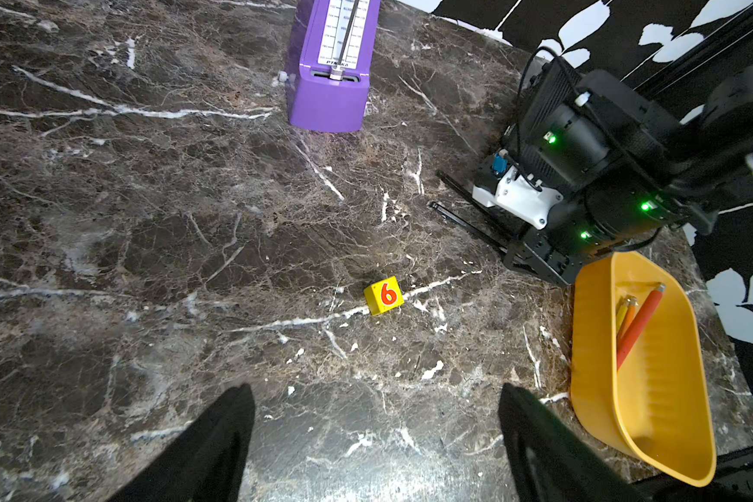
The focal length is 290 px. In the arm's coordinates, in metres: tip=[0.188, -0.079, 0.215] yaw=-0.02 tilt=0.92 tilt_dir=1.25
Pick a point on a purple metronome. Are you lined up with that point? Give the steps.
Purple metronome: pixel (331, 60)
Spot straight below the gripper: (304, 377)
Gap right in the image ≈ -0.010 m (as if seen from straight overhead; perspective puts the point's pixel right of the landing spot)
Gap up in the image ≈ 0.282 m
Image right, in the arm's axes = (cos(yaw), sin(yaw)) = (cos(-0.02), sin(-0.02)) = (1.000, -0.020)
Image up, in the arm's axes = (-sin(yaw), cos(yaw)) = (0.020, 1.000)
Move = gap right * image right + gap up * image up = -0.010 * (1.000, -0.020) + 0.282 * (0.020, 1.000) = (-0.004, 0.282) m
New position = tip + move = (0.188, -0.079) + (-0.004, 0.282) = (0.184, 0.203) m
Length of the move = sqrt((-0.004)^2 + 0.282^2) = 0.282 m
Lined up (within 0.02 m)? 0.282 >= 0.02, so no
